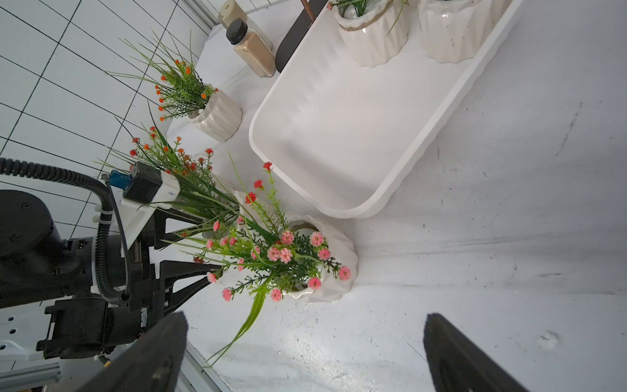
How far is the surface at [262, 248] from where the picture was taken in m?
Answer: 0.207 m
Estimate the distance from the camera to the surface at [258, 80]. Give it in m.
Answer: 0.540 m
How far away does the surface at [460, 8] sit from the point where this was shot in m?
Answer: 0.254 m
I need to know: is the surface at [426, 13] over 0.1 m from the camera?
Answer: yes
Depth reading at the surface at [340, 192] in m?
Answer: 0.350 m
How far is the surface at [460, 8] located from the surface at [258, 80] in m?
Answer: 0.406 m
